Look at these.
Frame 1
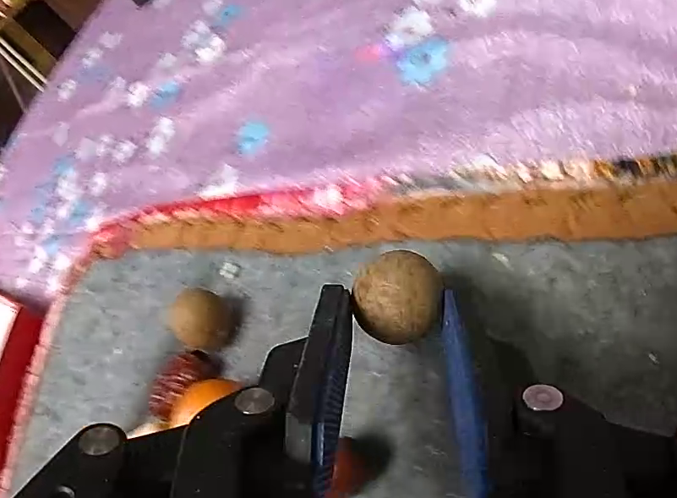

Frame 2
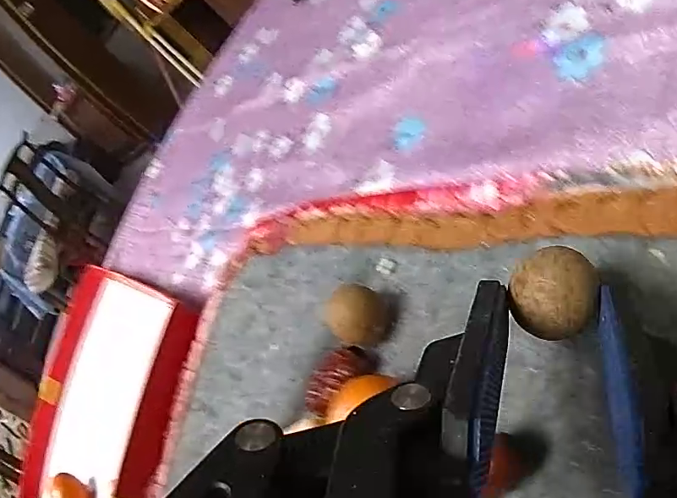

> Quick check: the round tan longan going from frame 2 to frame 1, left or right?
Left.
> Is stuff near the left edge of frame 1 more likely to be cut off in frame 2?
No.
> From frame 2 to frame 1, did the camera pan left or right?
Right.
